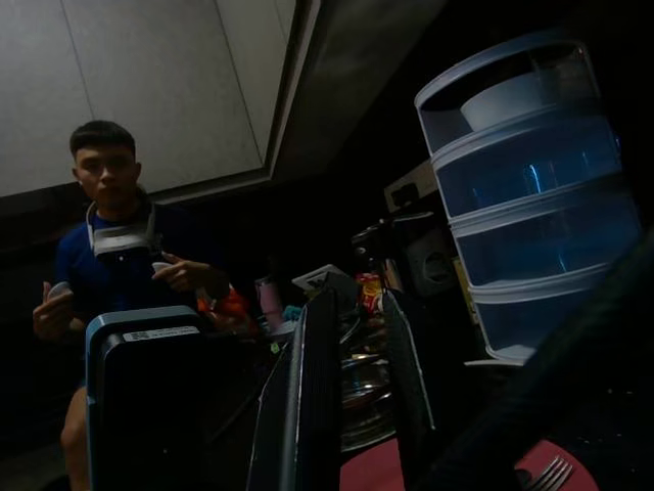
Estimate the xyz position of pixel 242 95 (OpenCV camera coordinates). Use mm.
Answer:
(-281, -466, 1407)

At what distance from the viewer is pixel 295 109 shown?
99.1 centimetres

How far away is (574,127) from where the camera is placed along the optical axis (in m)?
0.52

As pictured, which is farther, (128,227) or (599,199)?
(128,227)

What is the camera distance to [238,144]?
1.39 m

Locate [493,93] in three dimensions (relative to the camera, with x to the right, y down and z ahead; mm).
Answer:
(226, -185, 550)

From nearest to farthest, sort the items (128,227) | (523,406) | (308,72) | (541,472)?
(523,406), (541,472), (308,72), (128,227)

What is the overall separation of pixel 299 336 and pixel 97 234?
1.18 metres

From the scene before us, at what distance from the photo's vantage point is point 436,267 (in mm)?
826

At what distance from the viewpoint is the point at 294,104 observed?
0.96m

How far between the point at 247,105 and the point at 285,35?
1.934 feet

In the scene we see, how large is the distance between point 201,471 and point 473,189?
0.51m

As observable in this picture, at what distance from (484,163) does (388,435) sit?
371mm

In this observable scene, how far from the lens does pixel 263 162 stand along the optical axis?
4.489 ft

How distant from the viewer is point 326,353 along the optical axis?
78mm

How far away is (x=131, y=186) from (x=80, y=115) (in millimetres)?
371

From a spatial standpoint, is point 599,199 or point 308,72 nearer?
point 599,199

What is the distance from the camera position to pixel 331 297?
96 mm

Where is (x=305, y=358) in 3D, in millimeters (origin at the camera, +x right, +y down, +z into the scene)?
(-4, 23, 75)

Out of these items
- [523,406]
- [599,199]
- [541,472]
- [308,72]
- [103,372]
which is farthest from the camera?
[308,72]

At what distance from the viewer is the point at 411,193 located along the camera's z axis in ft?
3.69

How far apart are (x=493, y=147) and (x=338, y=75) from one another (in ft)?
1.57

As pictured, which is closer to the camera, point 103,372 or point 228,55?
point 103,372
